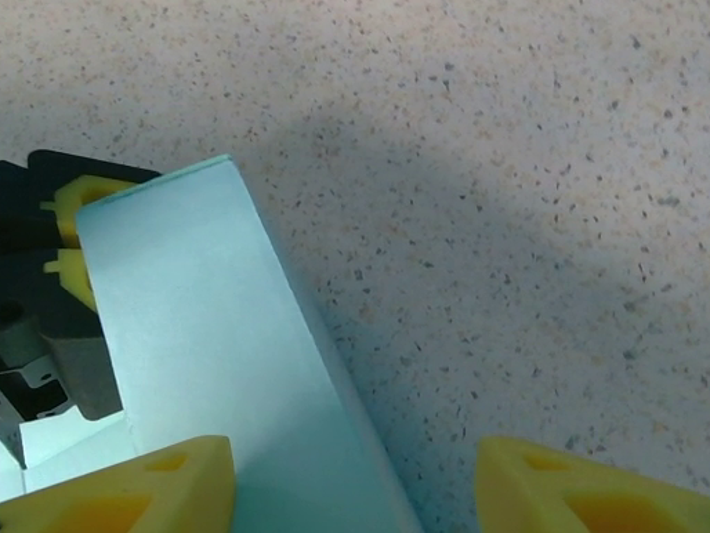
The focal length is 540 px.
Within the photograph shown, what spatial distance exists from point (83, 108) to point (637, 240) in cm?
27.9

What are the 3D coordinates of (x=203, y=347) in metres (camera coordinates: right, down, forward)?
(-0.031, 0.016, 0.110)

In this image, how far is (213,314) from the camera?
114 mm

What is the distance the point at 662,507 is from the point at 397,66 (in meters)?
0.224

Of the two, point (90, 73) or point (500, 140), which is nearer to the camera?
point (500, 140)

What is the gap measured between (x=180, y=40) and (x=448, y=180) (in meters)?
0.173

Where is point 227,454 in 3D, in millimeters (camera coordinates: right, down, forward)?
(-21, 31, 89)

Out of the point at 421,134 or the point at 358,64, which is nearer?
the point at 421,134

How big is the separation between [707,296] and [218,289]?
0.552ft

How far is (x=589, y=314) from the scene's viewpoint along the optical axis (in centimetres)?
19.6

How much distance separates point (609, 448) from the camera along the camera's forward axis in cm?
18.0

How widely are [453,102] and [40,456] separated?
22.8 cm

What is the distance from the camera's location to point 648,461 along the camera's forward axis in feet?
0.577

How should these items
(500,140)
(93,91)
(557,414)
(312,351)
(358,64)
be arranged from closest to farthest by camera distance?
(312,351) < (557,414) < (500,140) < (358,64) < (93,91)

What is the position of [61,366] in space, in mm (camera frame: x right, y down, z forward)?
(-73, 25, 132)

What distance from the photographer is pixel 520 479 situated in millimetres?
73

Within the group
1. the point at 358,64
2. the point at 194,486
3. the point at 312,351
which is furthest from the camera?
the point at 358,64

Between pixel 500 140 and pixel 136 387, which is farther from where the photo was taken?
pixel 500 140

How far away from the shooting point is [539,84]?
232mm

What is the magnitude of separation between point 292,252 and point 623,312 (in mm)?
130

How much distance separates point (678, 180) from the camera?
205 mm

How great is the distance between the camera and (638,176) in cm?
20.9

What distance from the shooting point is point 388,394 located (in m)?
0.202
